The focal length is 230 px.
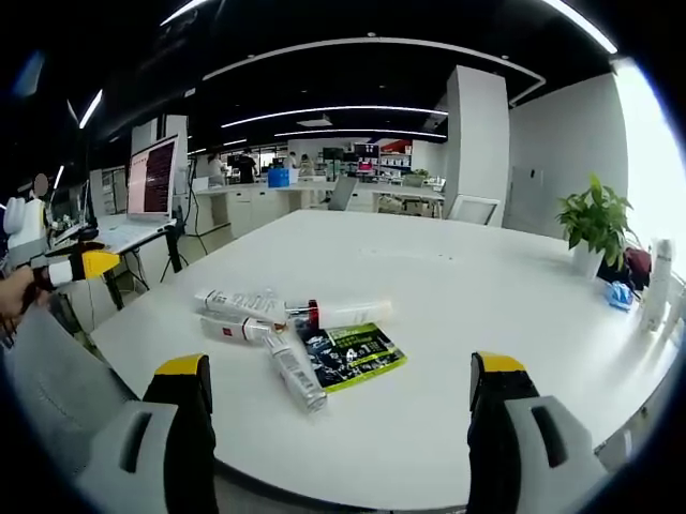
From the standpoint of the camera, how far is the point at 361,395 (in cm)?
21.9

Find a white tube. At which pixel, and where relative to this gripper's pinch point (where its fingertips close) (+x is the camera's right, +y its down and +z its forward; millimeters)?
[238,304], offset (-180, 24, 213)

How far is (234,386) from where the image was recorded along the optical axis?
8.63 inches

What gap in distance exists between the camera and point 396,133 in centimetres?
482.8

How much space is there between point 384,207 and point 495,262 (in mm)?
4279

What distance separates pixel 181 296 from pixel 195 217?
3.444 metres

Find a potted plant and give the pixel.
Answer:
[595,227]

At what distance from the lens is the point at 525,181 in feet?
7.127

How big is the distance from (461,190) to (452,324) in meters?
2.524

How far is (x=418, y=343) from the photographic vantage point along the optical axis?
29.7 centimetres

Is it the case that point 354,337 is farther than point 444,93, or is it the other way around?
point 444,93

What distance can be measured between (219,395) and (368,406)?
174 mm

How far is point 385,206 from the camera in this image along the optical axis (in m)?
4.711

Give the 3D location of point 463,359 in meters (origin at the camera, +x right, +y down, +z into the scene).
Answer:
(0.171, 0.143, 0.257)

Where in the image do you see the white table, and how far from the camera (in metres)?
[449,289], 0.437 metres

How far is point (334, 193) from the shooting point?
7.588 feet

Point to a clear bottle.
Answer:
(295, 374)

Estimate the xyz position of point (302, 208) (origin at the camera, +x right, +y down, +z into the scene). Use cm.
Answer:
(-56.7, -72.6, 329.8)

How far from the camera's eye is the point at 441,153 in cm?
480.4

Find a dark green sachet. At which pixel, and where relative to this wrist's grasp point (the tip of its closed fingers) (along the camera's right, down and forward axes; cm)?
(348, 356), offset (-0.1, 7.3, 14.4)

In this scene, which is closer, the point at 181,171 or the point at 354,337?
the point at 354,337

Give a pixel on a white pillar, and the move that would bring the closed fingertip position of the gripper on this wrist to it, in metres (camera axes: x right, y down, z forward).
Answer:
(471, 151), offset (1.504, -1.280, 1.970)

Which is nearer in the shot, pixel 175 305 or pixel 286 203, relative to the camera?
pixel 175 305
